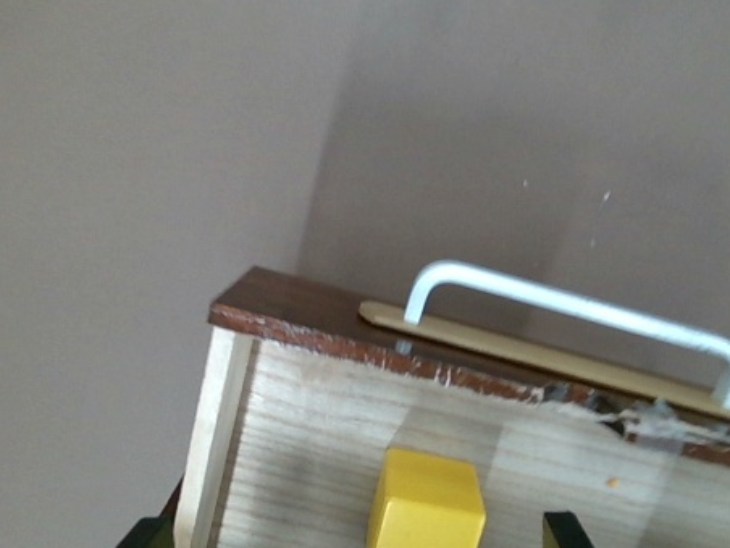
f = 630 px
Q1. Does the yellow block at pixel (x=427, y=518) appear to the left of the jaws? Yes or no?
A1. no

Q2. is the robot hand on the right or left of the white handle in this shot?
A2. left

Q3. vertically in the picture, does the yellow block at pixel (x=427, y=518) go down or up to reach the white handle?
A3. up

